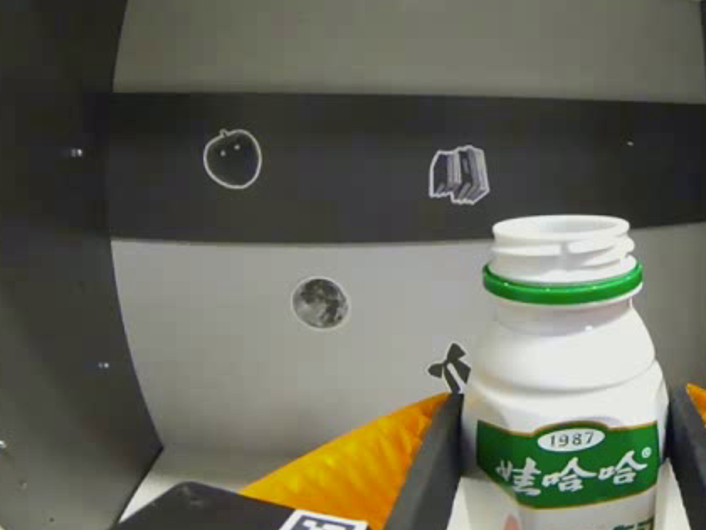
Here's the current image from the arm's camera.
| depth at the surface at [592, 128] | 366 millimeters |
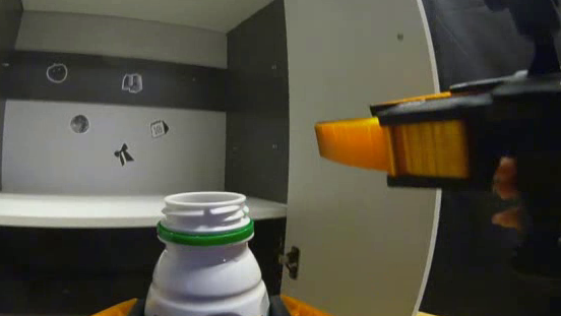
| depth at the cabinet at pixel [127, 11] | 565 millimeters |
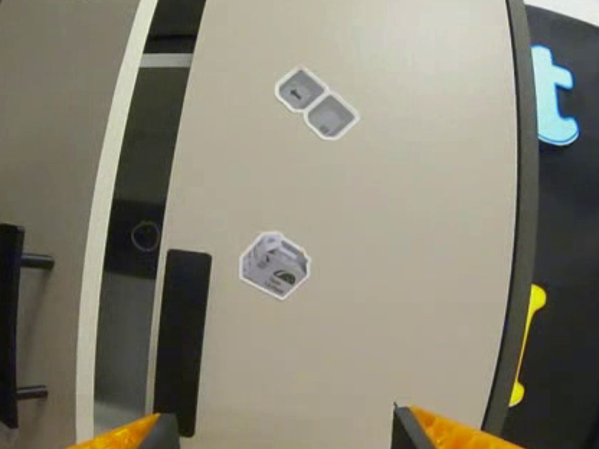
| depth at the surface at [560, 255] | 937 millimeters |
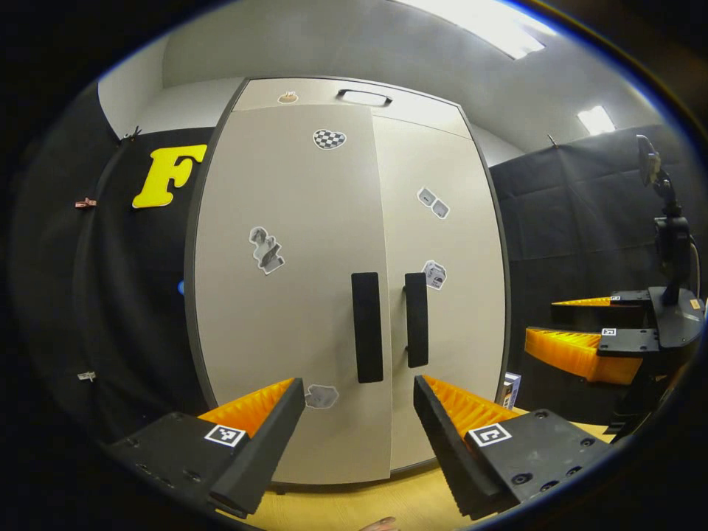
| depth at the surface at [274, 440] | 75 millimeters |
